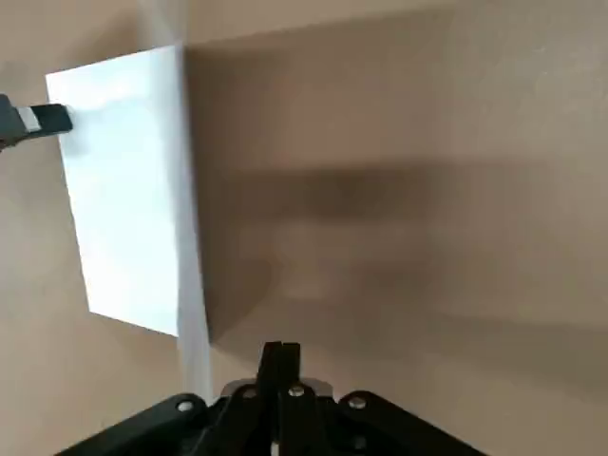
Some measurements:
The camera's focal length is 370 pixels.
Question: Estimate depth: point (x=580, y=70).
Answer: That's 15.0 centimetres.

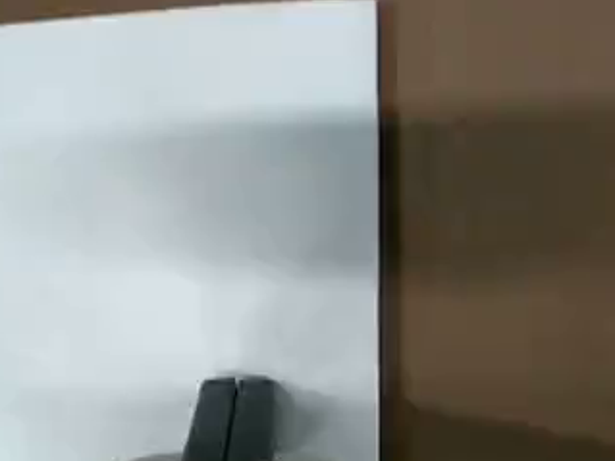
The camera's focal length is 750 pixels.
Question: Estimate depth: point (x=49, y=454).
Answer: That's 22.1 centimetres.

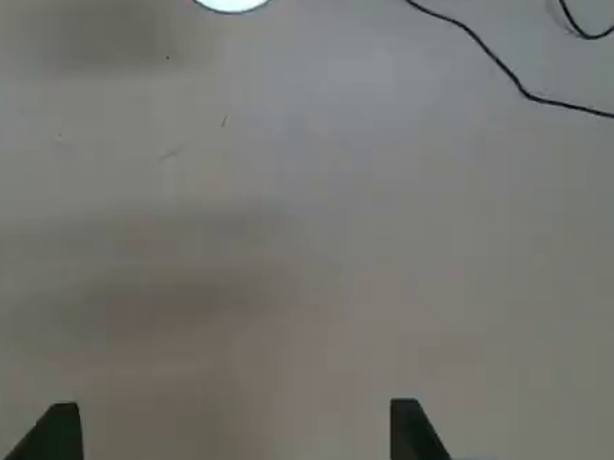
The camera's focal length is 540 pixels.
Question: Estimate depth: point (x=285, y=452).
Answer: That's 72.6 centimetres.

